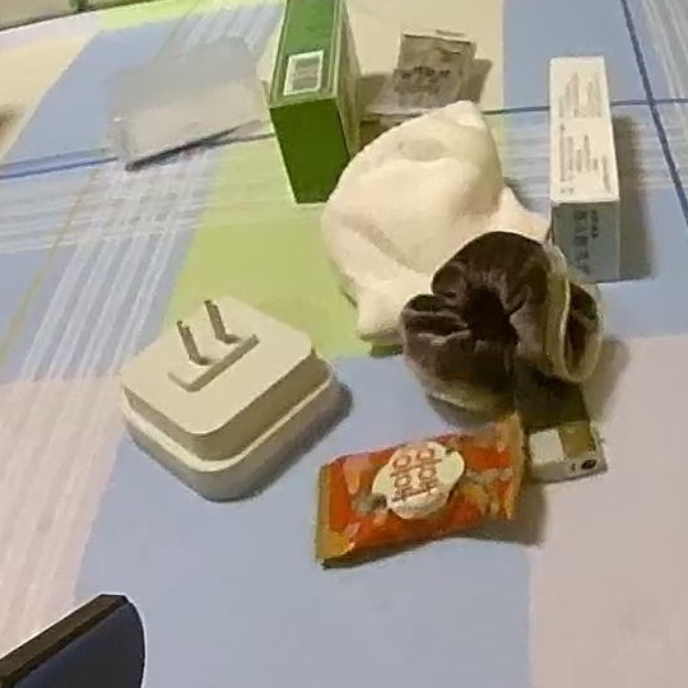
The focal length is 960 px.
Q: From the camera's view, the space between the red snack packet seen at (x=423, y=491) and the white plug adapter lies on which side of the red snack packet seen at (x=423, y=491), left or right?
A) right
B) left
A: B) left
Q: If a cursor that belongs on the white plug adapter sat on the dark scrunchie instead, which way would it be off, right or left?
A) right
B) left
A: A) right
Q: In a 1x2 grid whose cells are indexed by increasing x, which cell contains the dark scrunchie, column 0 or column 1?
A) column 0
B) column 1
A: B) column 1
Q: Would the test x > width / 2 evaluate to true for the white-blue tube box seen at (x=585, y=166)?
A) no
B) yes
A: B) yes
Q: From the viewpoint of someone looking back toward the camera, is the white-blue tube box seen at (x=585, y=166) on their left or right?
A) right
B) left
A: B) left
